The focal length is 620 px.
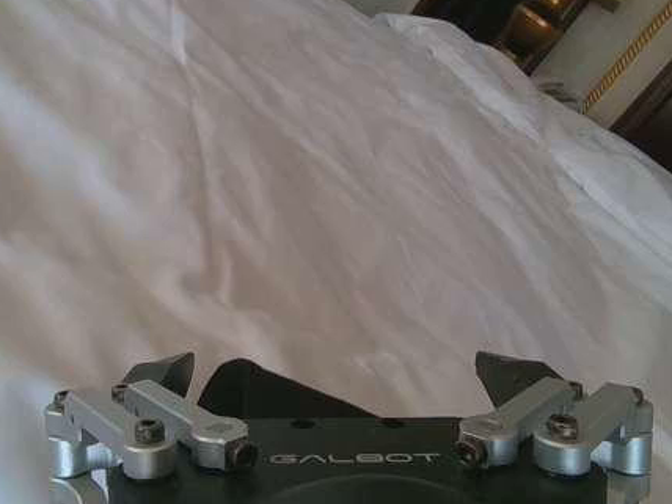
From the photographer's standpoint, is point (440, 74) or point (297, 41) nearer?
point (297, 41)

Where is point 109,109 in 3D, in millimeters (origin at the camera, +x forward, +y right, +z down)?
(381, -143, -90)

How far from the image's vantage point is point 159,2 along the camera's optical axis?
0.593 metres

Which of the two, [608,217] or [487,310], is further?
[608,217]

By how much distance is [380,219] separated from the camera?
513mm

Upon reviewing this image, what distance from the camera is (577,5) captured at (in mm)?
2532

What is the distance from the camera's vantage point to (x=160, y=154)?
0.368 m

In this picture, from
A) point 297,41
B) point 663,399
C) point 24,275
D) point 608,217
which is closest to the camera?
point 24,275

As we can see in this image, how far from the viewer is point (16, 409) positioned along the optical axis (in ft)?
0.639

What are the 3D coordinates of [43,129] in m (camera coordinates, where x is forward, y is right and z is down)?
(0.333, -0.163, -0.068)

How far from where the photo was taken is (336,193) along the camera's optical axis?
1.637 ft

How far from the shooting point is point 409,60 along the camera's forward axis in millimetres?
1187

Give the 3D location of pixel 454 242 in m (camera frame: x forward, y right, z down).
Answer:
(0.573, 0.108, -0.009)

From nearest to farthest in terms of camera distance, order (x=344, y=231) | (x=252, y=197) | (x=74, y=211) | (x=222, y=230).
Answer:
(x=74, y=211) → (x=222, y=230) → (x=252, y=197) → (x=344, y=231)

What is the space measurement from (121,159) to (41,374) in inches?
6.68

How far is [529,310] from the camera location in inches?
22.58

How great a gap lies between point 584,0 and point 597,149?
1608 millimetres

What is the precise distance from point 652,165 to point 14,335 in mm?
1915

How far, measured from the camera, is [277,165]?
1.504 ft

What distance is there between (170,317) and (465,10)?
3691 millimetres

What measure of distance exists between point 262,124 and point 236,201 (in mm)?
156

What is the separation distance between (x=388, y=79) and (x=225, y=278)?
0.701 meters

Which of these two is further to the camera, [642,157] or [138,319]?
[642,157]
